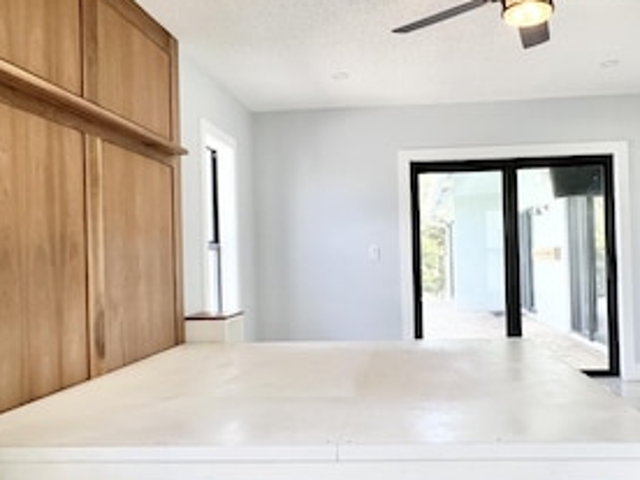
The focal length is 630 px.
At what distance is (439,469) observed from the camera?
5.34 feet

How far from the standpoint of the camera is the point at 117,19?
10.5ft

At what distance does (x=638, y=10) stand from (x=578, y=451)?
290 centimetres

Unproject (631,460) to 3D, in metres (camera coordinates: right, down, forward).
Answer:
(0.80, 0.57, 1.56)

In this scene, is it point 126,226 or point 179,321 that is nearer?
point 126,226

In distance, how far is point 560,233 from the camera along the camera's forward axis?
19.2ft

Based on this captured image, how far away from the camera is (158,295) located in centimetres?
367

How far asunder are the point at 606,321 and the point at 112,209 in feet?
14.7

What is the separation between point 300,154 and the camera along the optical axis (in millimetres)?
5946

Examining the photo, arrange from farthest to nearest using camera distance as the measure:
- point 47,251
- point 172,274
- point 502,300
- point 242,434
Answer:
point 502,300
point 172,274
point 47,251
point 242,434

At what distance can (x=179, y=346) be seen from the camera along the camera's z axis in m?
3.87

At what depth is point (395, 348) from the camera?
11.3ft

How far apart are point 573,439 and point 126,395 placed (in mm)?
1627

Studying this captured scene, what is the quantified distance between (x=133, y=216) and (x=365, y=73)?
2.17 meters

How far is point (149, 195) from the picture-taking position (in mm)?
3571

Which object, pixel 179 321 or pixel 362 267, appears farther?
pixel 362 267

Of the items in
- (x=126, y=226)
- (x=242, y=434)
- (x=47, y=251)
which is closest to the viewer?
(x=242, y=434)

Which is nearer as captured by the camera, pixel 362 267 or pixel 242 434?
pixel 242 434

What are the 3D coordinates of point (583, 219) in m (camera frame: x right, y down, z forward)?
(2.49, -0.19, 5.79)

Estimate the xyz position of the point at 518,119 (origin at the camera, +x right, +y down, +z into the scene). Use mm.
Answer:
(1823, -1093, 5660)

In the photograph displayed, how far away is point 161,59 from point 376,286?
2952 mm

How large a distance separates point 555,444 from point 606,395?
24.2 inches

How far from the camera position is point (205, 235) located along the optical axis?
4.65 m
